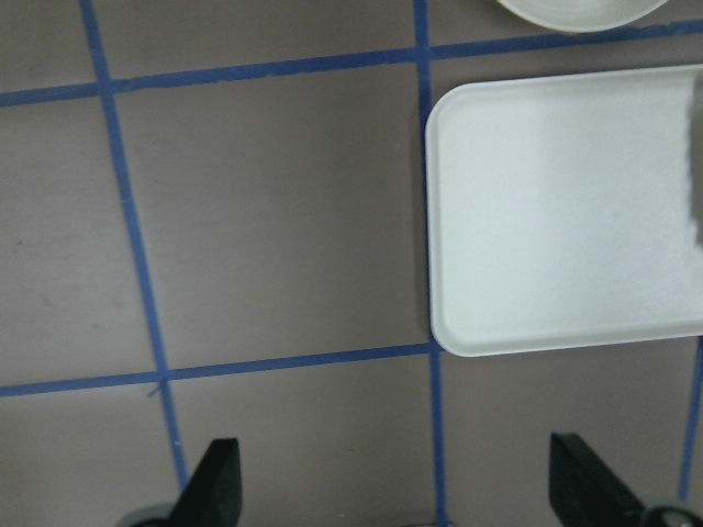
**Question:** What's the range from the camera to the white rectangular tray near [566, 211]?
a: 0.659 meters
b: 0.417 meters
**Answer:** b

